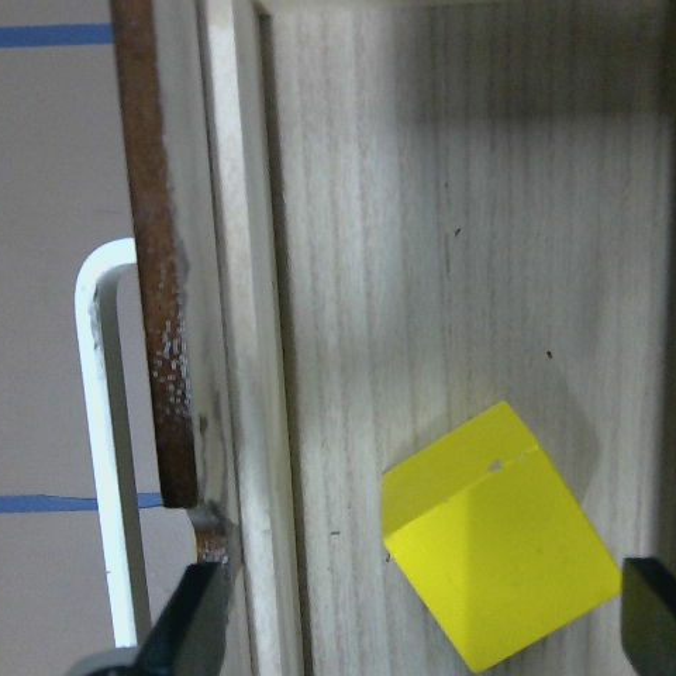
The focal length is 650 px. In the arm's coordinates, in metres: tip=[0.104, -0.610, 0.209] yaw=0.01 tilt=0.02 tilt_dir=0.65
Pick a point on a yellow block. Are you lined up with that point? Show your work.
Yellow block: at (486, 531)
Spot straight below the gripper: (408, 523)
Gap right in the picture ≈ 0.023 m
Gap up in the picture ≈ -0.002 m
Picture right, in the arm's axes = (cos(yaw), sin(yaw)) = (cos(0.01), sin(0.01)) = (1.000, 0.010)
Picture up, in the arm's axes = (-sin(yaw), cos(yaw)) = (-0.010, 1.000)
Move = gap right × picture right + gap up × picture up = 0.023 × (1.000, 0.010) + (-0.002) × (-0.010, 1.000) = (0.023, -0.002) m
Target = tip + move = (0.104, -0.610) + (0.023, -0.002) = (0.127, -0.612) m
Distance to move = √(0.023² + (-0.002)²) = 0.023 m
Lined up (within 0.02 m)? 0.023 ≥ 0.02, so no
